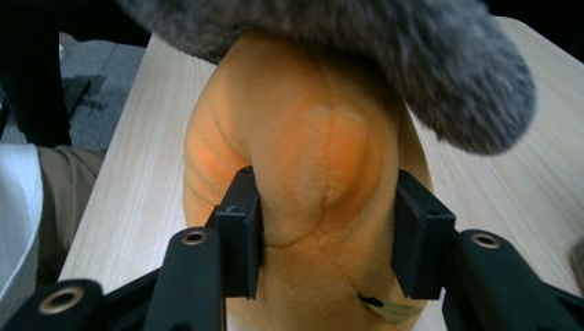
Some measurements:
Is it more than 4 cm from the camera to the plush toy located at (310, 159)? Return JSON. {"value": true}
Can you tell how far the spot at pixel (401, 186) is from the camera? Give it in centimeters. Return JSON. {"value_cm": 8.4}
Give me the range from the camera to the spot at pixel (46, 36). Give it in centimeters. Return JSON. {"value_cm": 35.0}
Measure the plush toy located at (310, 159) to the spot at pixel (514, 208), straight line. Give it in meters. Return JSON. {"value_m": 0.236}
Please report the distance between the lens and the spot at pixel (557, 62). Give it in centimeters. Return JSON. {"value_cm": 43.2}
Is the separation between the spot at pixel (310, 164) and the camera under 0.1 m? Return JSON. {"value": true}
